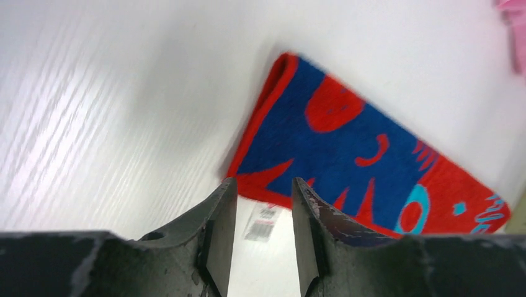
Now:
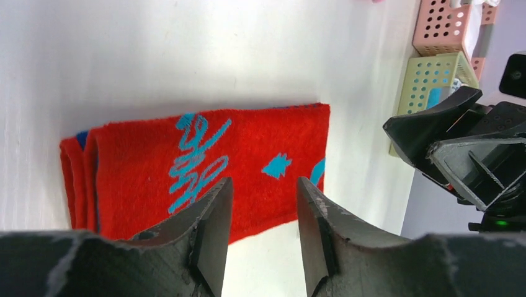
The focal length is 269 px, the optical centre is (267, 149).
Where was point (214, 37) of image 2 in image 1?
[414, 81]
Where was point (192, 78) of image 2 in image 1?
[394, 103]
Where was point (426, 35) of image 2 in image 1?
out of view
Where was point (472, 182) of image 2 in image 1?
out of view
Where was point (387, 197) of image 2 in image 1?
hidden
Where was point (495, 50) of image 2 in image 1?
out of view
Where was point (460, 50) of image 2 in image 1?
out of view
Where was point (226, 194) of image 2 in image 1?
on the gripper
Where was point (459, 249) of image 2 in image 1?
on the gripper
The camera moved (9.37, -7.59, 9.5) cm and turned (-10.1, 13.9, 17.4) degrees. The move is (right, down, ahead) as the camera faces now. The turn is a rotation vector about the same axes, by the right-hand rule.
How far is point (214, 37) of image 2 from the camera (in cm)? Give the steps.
In image 1: (414, 81)
Lens distortion: small
With the camera's turn undone = (414, 81) rotated by (10.1, -13.9, -17.4) degrees = (313, 5)
Disparity in x = 313 - 214 = 99 px
Pixels from centre = 313 - 267 = 46 px
Depth = (focal length * move right - pixels from centre * move ahead) / disparity = (269 * 9.37 - 46 * 9.5) / 99 = (2520.53 - 437) / 99 = 2083.53 / 99 = 21.0 cm
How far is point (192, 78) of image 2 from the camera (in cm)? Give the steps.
In image 1: (394, 103)
Lens distortion: small
With the camera's turn undone = (394, 103) rotated by (10.1, -13.9, -17.4) degrees = (301, 32)
Disparity in x = 301 - 192 = 109 px
Pixels from centre = 301 - 267 = 34 px
Depth = (focal length * move right - pixels from centre * move ahead) / disparity = (269 * 9.37 - 34 * 9.5) / 109 = (2520.53 - 323) / 109 = 2197.53 / 109 = 20.2 cm
